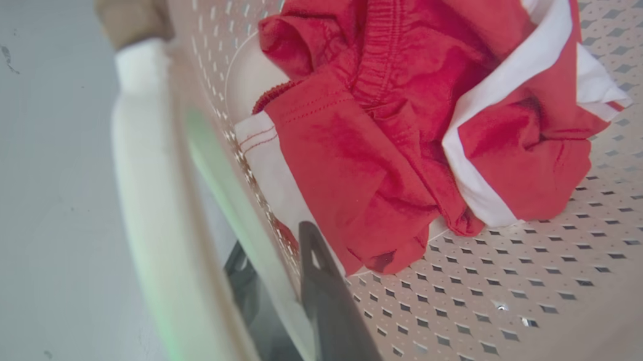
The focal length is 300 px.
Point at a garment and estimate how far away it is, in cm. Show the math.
Pixel: (435, 114)
Opposite edges: (238, 136), (589, 136)
Size in pixels = 589 - 238 = 351 px
True size ≈ 24.5 cm
Distance from the camera = focal length · true size / size in pixels = 300 · 24.5 / 351 = 20.9 cm
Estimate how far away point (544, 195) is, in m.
0.202
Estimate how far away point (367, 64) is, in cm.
19.2
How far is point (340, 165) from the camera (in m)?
0.208
